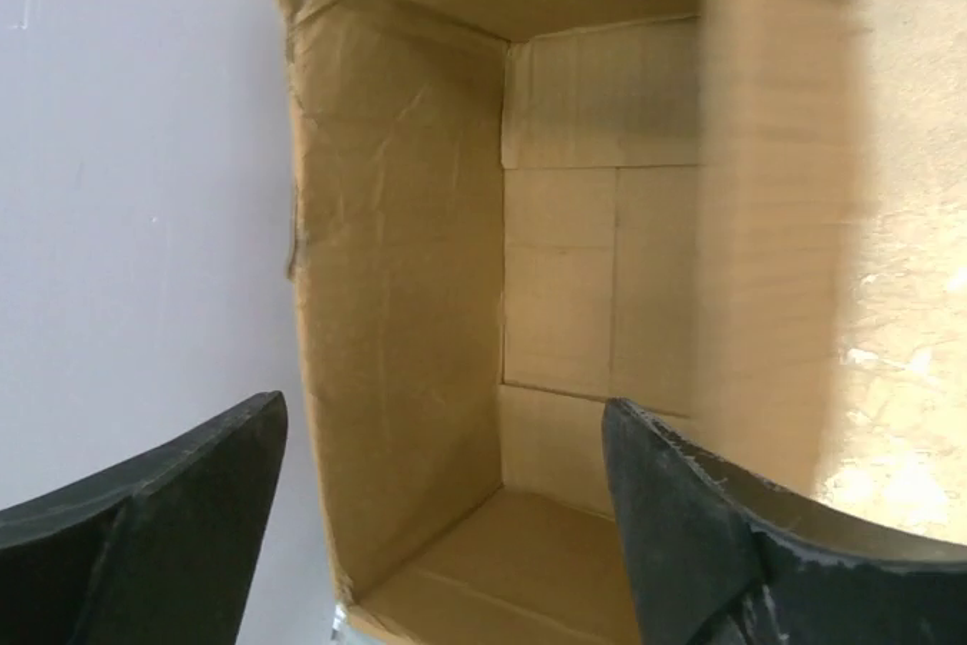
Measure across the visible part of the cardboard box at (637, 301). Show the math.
Actual size ≈ 22.8 cm
Edges: (296, 301), (837, 301)
Apparent size = 837 - 296 = 541 px
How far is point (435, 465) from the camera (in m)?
0.299
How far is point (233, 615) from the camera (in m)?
0.114
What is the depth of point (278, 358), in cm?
30.5
